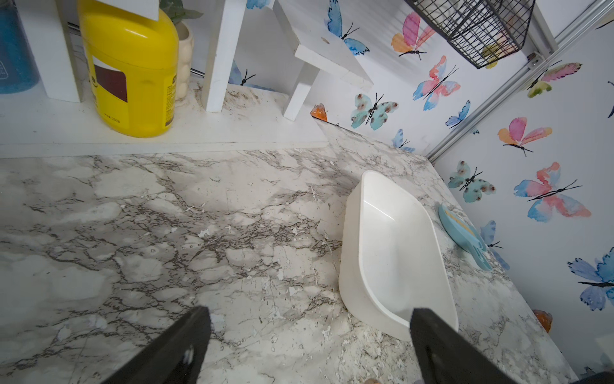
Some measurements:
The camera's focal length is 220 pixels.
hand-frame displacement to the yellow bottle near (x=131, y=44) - Left by 15.0cm, up by 11.3cm, forward by 15.3cm
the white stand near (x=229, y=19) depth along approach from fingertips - 24.9cm
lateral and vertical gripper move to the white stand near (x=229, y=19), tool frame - Left by 9.4cm, up by 14.7cm
